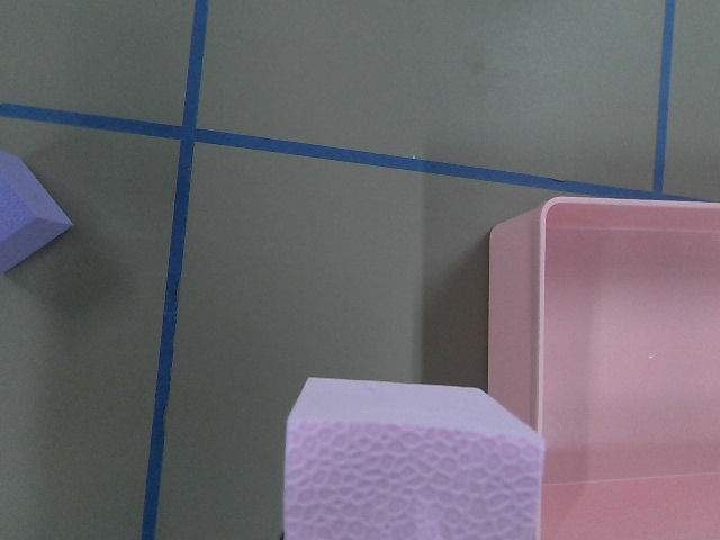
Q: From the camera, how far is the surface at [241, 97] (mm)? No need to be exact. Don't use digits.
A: four hundred twenty-three millimetres
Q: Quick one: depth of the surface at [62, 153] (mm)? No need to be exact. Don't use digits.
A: four hundred millimetres
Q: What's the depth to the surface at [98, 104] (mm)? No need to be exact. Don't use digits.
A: four hundred four millimetres
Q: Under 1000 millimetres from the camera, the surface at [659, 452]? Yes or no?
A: yes
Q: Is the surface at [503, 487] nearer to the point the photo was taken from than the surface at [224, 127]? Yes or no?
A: yes
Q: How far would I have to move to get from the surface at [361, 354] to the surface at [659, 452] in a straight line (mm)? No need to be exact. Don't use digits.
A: two hundred eighty-two millimetres
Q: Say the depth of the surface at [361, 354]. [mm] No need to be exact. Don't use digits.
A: four hundred thirty-nine millimetres
